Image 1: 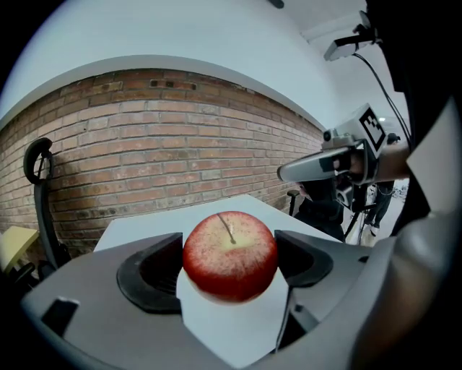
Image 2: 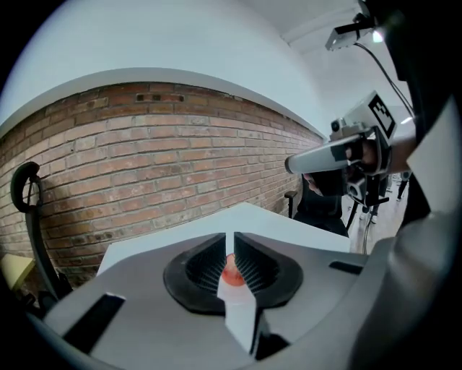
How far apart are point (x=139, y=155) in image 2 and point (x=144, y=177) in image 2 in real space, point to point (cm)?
About 9.0 centimeters.
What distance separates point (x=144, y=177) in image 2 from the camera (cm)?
About 37.7 centimeters.
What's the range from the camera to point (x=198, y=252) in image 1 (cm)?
About 7.4 centimeters.
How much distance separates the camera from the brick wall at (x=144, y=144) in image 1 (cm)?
About 37.2 centimeters.
